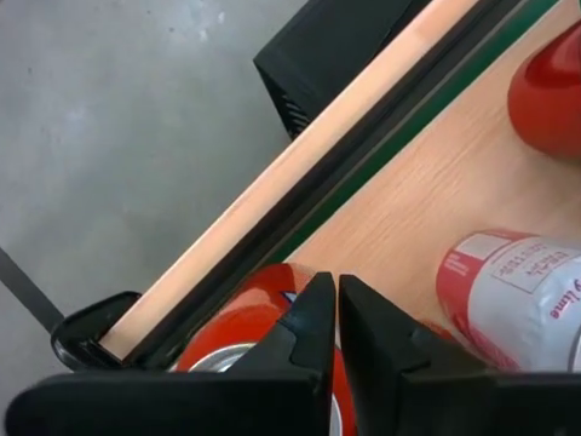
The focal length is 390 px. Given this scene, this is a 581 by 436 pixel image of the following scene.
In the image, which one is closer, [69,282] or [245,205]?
[245,205]

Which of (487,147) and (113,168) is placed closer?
(487,147)

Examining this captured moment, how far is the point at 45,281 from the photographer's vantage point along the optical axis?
1205mm

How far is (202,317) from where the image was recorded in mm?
269

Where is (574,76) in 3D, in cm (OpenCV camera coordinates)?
(11.9, -5.9, 16.0)

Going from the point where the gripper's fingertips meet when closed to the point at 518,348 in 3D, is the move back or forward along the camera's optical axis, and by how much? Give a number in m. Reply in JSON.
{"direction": "forward", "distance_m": 0.022}

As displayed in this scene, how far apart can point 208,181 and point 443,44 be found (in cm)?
94.8

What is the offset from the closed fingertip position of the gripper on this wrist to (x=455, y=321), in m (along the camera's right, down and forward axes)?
(0.074, 0.034, 0.095)

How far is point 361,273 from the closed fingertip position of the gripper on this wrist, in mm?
132

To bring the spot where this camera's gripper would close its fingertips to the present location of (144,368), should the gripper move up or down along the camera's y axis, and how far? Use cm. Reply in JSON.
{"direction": "down", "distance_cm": 8.6}

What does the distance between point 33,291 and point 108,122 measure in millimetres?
567

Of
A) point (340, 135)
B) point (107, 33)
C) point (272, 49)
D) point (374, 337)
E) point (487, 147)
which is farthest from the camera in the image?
point (107, 33)

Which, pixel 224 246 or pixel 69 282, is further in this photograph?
pixel 69 282

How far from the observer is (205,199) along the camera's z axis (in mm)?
1142

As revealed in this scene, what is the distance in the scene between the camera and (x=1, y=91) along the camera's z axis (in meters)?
1.184

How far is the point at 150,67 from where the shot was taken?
44.80 inches

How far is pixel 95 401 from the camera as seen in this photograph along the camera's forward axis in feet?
0.114

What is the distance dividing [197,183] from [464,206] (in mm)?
989

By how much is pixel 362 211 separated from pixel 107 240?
1114mm

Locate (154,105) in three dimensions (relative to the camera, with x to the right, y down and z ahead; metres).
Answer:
(-0.393, -0.323, 1.143)

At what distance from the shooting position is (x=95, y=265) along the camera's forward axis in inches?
46.69

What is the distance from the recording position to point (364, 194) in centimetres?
23.4

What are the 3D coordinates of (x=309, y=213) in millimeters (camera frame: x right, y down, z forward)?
(12, -3, 257)

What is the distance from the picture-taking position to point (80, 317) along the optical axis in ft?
0.995

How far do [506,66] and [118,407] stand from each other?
0.255 meters

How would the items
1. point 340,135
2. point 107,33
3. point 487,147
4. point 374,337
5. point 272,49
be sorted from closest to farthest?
point 374,337 → point 487,147 → point 340,135 → point 272,49 → point 107,33

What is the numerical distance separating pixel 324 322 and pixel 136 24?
4.226ft
